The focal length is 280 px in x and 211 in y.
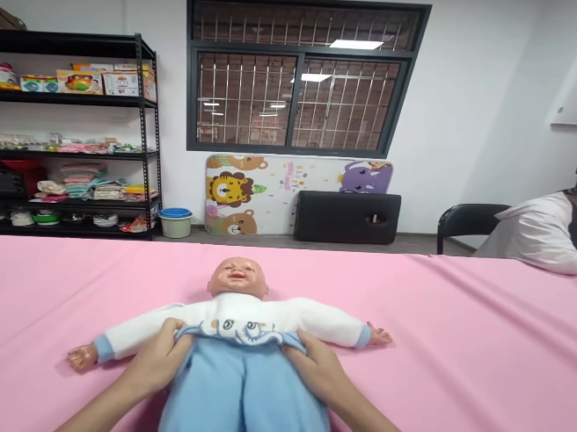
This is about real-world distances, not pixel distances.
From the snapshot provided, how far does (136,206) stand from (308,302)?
2.059m

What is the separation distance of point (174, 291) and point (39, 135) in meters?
2.441

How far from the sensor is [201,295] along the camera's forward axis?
558mm

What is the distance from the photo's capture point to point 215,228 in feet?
7.738

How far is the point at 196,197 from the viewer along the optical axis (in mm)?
2262

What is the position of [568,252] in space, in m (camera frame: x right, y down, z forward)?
(0.813, 0.142, 1.022)

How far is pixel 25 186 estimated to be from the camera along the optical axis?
1.969 m

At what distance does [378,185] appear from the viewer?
9.004ft

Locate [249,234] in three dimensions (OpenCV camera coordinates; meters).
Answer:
(-0.359, 0.211, 2.476)

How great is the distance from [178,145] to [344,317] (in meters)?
2.133

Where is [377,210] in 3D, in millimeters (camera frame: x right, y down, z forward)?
(772, -71, 2734)

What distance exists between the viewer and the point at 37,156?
1.851 metres

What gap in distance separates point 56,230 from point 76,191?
1.820ft

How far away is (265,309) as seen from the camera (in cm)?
46.6

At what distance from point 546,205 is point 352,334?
1.081 metres

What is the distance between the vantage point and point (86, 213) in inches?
82.71

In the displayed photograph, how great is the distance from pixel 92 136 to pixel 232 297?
238.6cm

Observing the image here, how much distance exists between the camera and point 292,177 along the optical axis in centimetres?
246.4
